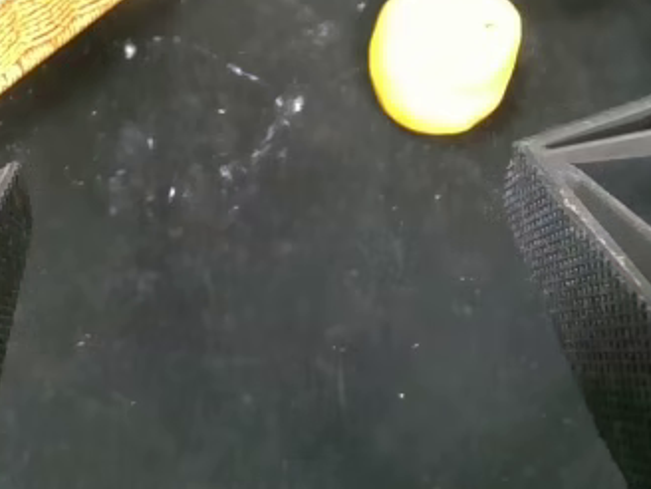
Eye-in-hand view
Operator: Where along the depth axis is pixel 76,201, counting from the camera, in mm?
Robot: 293 millimeters
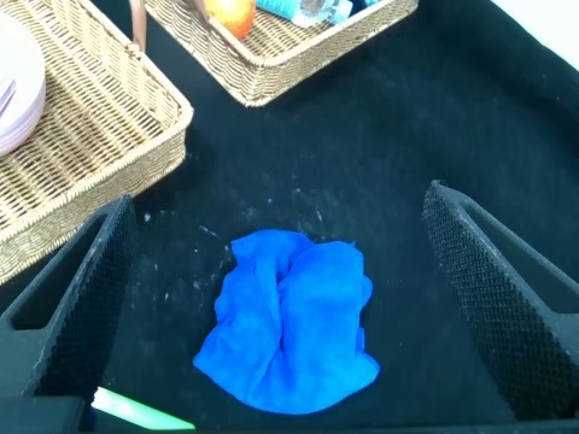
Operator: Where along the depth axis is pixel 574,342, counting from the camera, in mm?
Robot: 77 millimeters
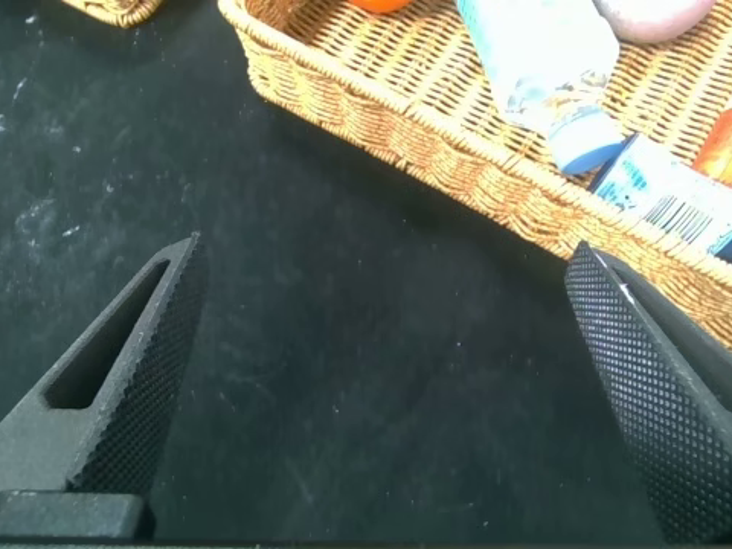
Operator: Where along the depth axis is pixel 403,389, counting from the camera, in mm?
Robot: 270 millimeters
